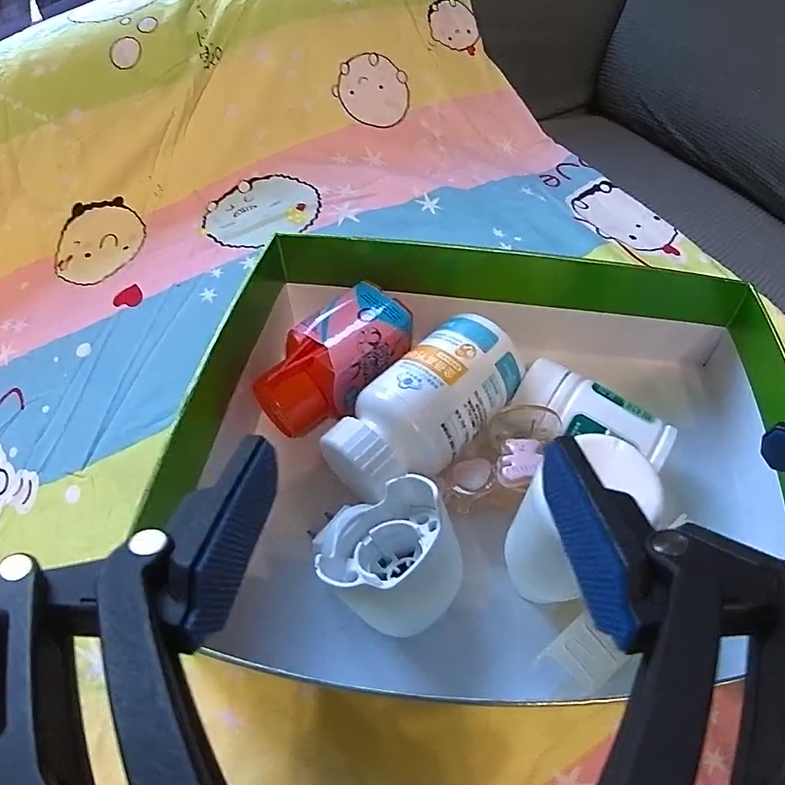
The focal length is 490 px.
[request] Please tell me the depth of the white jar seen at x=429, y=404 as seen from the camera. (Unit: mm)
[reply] 205 millimetres.
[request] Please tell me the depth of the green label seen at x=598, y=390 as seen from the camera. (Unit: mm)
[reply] 224 millimetres.
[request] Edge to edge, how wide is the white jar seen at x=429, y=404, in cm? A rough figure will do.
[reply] 5 centimetres.
